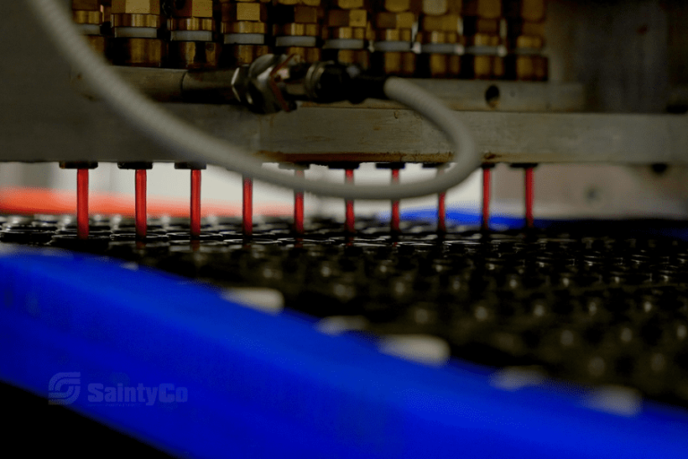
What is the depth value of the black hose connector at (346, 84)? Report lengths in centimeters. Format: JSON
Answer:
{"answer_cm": 69.2}
